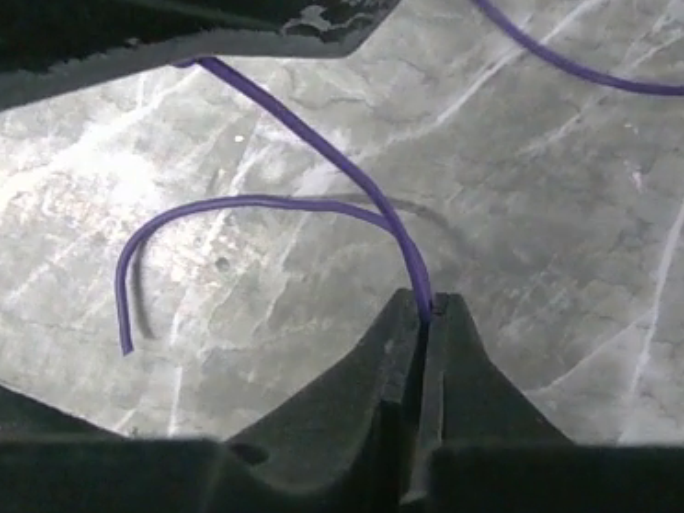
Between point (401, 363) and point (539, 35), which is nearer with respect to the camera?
point (401, 363)

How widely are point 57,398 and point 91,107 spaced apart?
2.27 inches

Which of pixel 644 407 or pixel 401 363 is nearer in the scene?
pixel 401 363

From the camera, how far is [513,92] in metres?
0.145

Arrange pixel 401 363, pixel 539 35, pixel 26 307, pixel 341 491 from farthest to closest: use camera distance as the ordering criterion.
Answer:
pixel 26 307
pixel 539 35
pixel 401 363
pixel 341 491

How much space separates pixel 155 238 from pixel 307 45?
0.285ft

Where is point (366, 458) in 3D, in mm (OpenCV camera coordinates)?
(2, 18, 74)

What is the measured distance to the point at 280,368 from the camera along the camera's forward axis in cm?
16.1

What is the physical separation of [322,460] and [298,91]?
0.090 metres

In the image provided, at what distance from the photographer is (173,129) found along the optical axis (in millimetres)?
155

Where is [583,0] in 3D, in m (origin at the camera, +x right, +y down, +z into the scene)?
(0.045, -0.047, 0.141)

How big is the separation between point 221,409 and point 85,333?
0.099 feet

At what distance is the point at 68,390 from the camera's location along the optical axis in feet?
0.549

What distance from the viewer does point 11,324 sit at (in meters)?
0.166

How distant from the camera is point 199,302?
0.527 ft

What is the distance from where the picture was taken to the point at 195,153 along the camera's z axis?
155 millimetres

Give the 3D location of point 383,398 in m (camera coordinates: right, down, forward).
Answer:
(0.005, 0.016, 0.094)

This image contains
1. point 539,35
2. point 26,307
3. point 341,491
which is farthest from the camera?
point 26,307

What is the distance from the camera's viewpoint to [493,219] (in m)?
0.150

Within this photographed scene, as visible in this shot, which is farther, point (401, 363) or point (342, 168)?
point (342, 168)

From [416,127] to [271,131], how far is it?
27mm

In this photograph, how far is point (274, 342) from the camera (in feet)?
0.526
